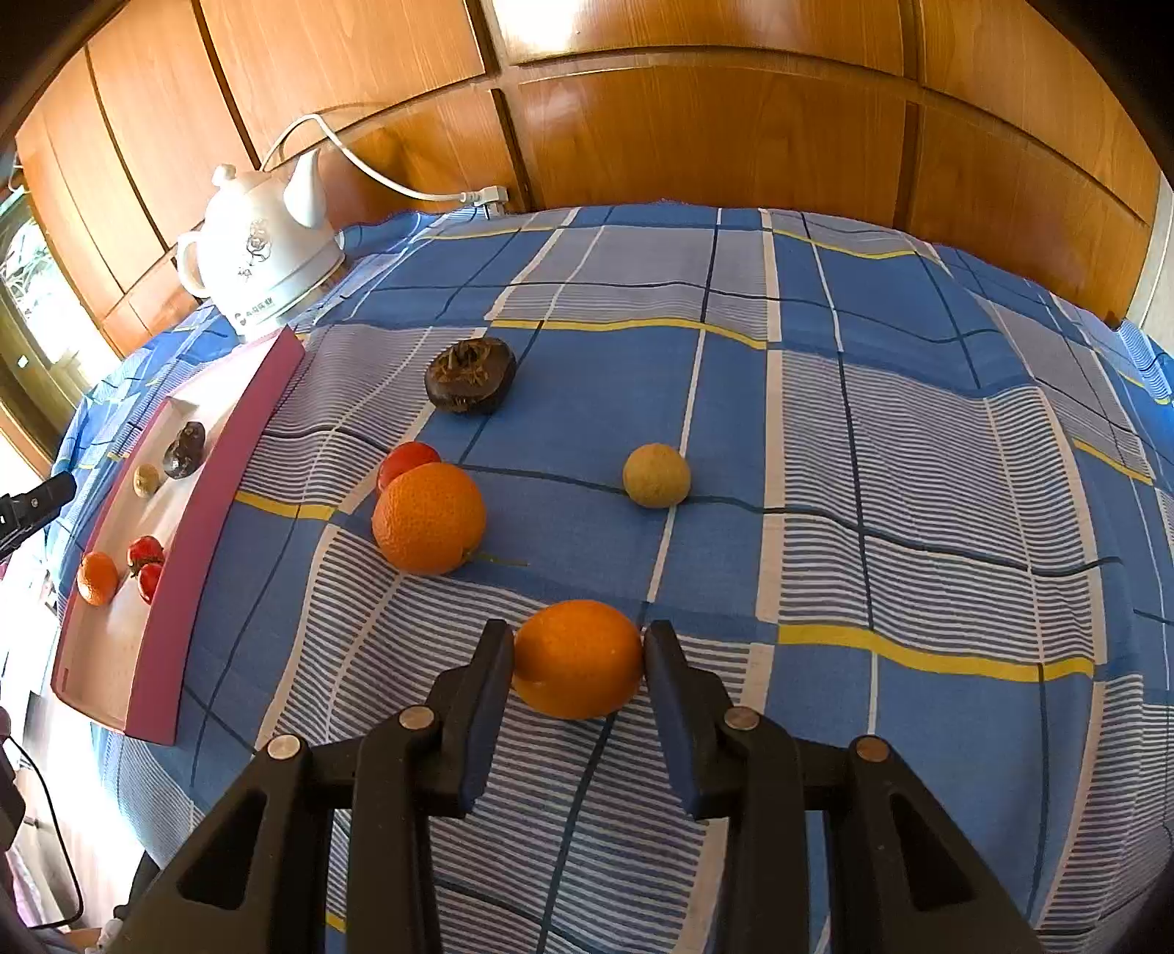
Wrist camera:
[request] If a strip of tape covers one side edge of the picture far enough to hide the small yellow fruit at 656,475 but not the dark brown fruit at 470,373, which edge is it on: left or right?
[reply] right
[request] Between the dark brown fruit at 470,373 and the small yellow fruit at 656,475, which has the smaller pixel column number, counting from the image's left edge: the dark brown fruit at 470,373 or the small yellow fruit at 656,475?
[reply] the dark brown fruit
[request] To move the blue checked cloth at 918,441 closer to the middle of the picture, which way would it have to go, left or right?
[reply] left
